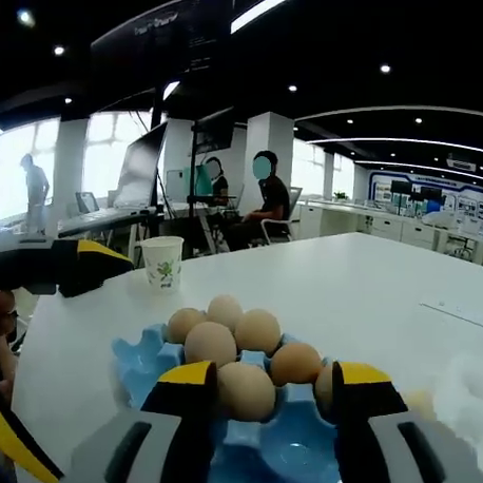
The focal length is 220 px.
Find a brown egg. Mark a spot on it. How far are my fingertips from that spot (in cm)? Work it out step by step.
Where the fingertips would meet: pixel (292, 351), depth ≈ 12.8 cm
Brown egg: pixel (256, 331), depth ≈ 17.1 cm
Forward = object depth − fingertip depth = 17.1 − 12.8 = 4.3 cm
Right of the fingertips ≈ -2.5 cm
Down from the fingertips ≈ 0.2 cm
Straight-line distance = √(forward² + right² + down²) = √(4.3² + (-2.5)² + 0.2²) = 5.0 cm
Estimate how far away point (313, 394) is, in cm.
12.3
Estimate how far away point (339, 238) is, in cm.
82.5
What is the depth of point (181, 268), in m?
0.44
